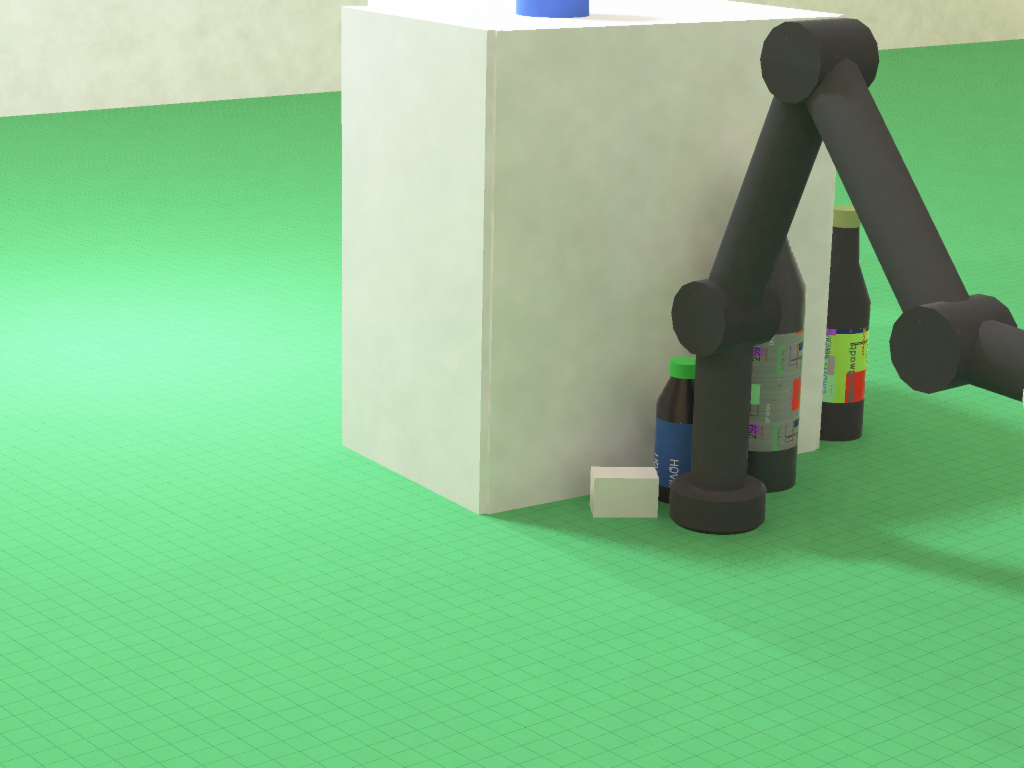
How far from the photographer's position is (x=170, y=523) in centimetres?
177.8

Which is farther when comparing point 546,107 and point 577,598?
point 546,107

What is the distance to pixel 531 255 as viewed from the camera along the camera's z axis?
178.1 cm

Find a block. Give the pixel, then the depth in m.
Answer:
[624, 492], 1.812 m

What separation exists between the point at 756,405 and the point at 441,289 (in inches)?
12.09

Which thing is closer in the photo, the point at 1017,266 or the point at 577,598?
the point at 577,598

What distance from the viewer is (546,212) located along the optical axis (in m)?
1.779

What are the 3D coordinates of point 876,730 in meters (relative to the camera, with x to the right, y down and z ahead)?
(0.247, 0.235, 1.395)

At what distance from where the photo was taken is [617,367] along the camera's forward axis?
6.112 feet

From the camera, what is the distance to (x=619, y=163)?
1812mm

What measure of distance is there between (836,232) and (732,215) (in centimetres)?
33.6

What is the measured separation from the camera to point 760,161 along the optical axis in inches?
65.96

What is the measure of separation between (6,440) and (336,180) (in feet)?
5.177

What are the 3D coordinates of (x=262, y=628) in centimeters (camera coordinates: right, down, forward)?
(-18.8, 18.4, 155.0)

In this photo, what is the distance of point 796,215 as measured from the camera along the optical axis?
1943 millimetres

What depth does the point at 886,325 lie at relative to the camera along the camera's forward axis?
255.4 centimetres

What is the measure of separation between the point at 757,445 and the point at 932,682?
442 mm
